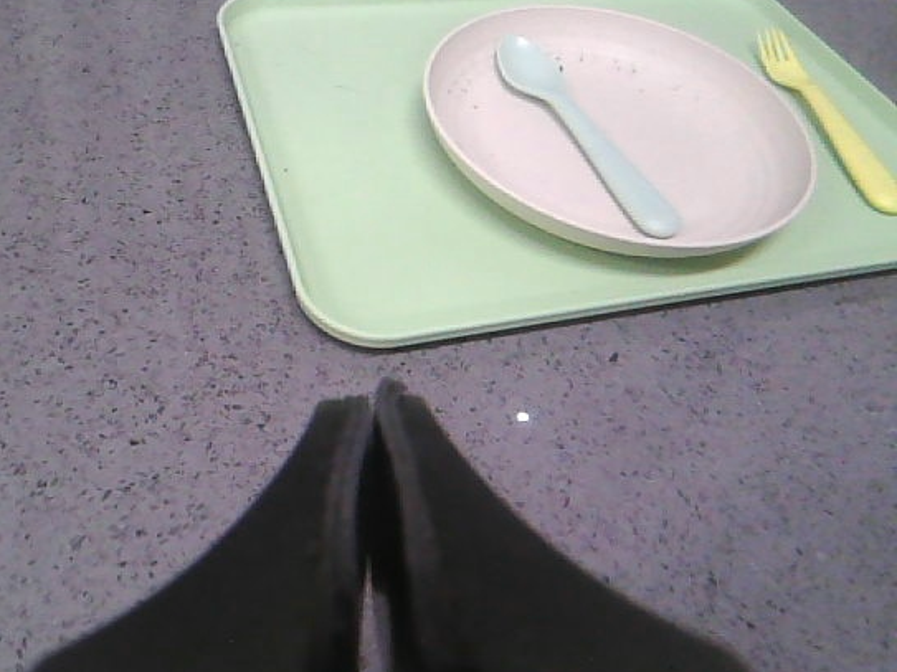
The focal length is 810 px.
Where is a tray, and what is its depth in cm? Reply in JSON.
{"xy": [403, 256], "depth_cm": 36.2}
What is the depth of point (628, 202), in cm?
38.7
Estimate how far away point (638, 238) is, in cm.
34.9
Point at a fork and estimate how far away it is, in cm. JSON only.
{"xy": [869, 174], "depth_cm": 43.5}
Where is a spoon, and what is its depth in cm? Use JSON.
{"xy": [527, 68], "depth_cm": 45.7}
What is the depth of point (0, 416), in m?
0.287
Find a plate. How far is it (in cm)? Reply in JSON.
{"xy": [707, 129], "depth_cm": 44.7}
